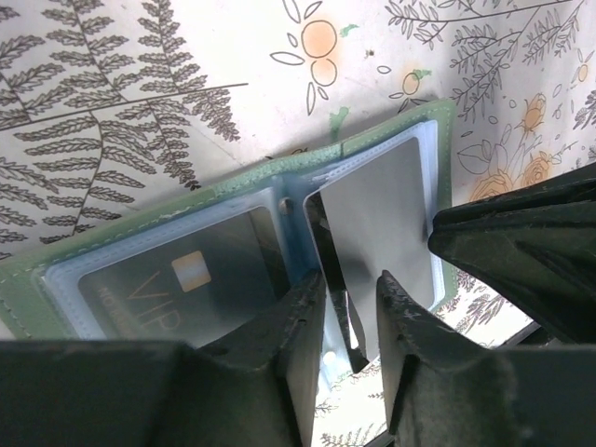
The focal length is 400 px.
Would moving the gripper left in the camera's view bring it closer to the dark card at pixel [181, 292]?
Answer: Yes.
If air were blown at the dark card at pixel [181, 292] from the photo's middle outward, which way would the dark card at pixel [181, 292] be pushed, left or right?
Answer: Left.
